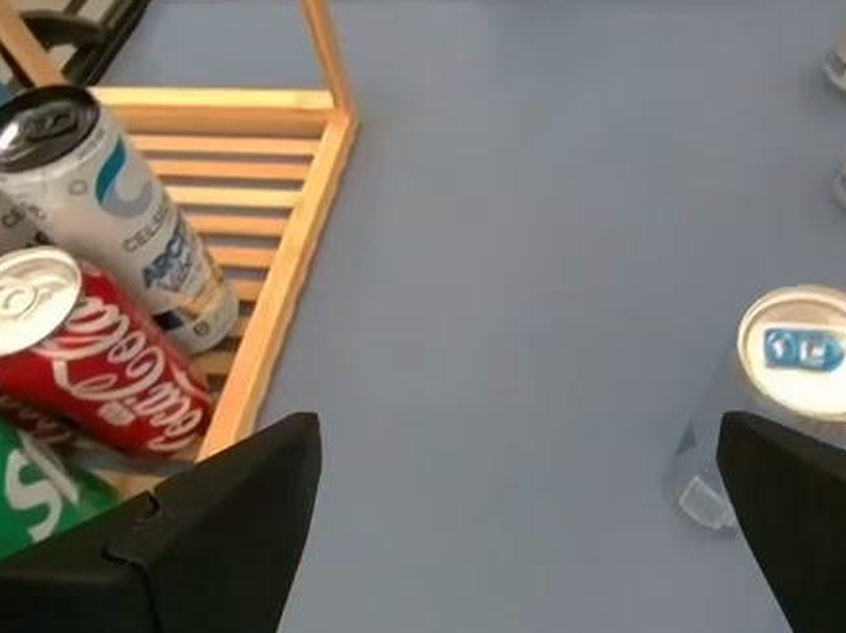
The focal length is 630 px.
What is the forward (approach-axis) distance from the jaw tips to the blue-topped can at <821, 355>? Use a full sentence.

Looking down the gripper's axis, the fingertips are behind the blue-topped can at <821, 355> by 0.091 m.

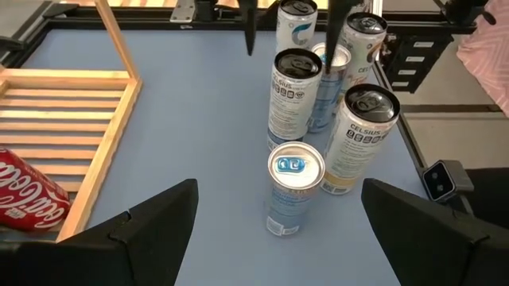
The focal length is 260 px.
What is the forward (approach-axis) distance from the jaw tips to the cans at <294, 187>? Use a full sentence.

Looking down the gripper's axis, the fingertips are behind the cans at <294, 187> by 0.101 m.

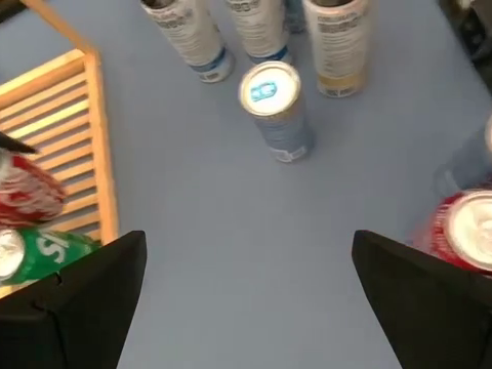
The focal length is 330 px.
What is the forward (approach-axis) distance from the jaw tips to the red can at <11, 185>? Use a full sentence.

Looking down the gripper's axis, the fingertips are behind the red can at <11, 185> by 0.226 m.

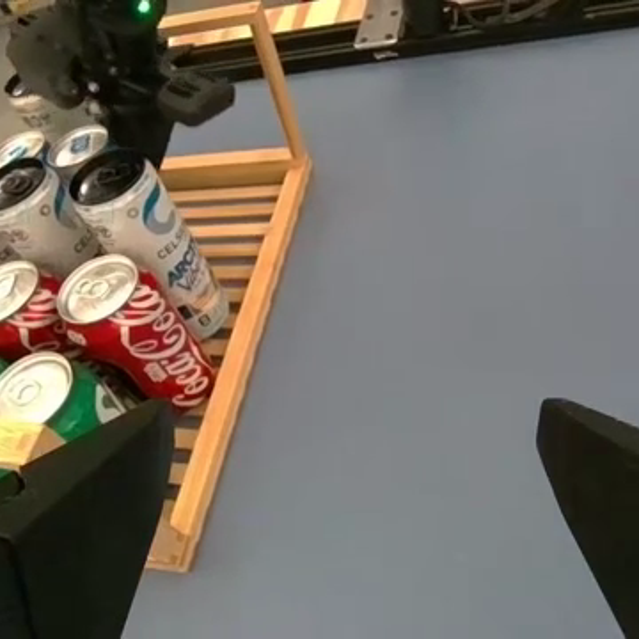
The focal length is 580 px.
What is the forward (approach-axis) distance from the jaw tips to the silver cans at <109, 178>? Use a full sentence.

Looking down the gripper's axis, the fingertips are behind the silver cans at <109, 178> by 0.266 m.

